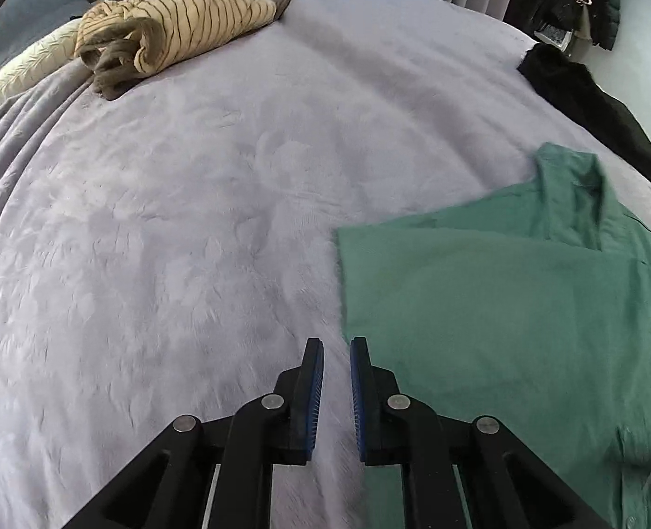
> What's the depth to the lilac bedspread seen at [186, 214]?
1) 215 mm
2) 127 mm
1
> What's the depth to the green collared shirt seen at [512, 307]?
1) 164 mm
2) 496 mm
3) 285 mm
1
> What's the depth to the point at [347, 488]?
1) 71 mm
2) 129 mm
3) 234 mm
2
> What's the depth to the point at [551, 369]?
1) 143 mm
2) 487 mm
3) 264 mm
1
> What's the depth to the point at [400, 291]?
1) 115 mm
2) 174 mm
2
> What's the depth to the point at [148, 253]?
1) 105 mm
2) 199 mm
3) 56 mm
2
